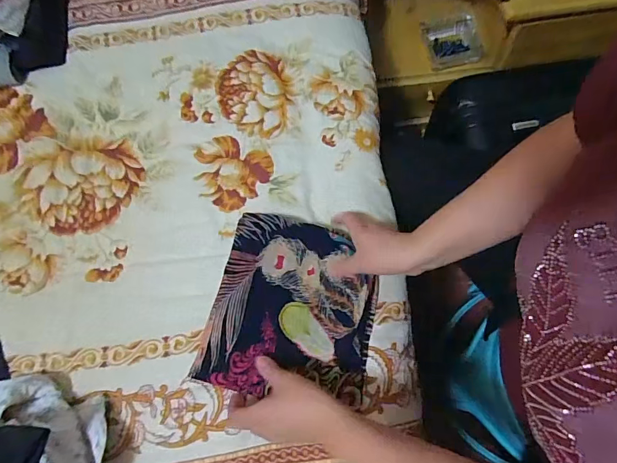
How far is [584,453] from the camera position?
8.34 inches

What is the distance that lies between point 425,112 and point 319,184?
1.574 feet

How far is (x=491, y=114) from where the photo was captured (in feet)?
2.244

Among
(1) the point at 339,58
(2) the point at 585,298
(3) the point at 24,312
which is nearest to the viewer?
(2) the point at 585,298

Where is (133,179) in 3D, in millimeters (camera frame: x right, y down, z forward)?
(-245, -73, 610)

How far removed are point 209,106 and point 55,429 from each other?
0.430 metres

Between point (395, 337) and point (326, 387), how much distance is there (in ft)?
0.338

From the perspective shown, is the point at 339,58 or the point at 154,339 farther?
the point at 339,58

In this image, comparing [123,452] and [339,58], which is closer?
[123,452]

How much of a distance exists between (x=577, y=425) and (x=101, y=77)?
724mm

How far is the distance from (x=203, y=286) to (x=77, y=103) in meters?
0.348

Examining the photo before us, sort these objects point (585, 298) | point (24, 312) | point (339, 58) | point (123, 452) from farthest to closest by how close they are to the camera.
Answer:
point (339, 58)
point (24, 312)
point (123, 452)
point (585, 298)

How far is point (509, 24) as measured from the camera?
26.82 inches

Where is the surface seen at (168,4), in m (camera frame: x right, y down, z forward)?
(-0.214, -0.350, 0.663)

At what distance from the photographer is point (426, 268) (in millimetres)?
445

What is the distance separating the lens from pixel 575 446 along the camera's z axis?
0.217m

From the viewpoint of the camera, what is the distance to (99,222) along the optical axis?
1.951 feet

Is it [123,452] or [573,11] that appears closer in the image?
[123,452]

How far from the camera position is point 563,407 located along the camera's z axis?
0.229 metres

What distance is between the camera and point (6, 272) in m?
0.583

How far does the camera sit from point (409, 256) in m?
0.440

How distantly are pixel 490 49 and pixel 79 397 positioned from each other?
34.20 inches

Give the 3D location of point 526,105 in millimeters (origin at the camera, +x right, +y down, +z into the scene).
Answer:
(364, -211, 667)
